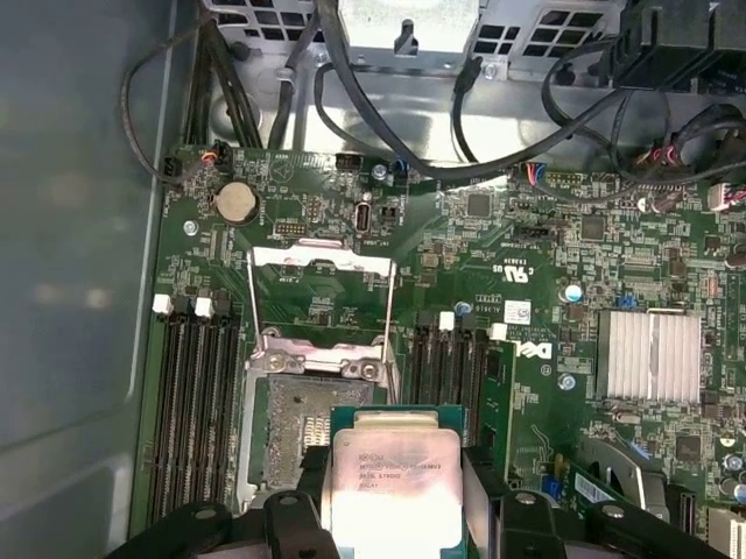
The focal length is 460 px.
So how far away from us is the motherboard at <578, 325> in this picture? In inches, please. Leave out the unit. 9.1
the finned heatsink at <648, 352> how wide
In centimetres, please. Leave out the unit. 4.6
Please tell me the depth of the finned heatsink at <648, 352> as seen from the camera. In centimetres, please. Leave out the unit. 21.8
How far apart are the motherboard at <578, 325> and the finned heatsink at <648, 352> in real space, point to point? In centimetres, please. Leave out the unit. 3.3
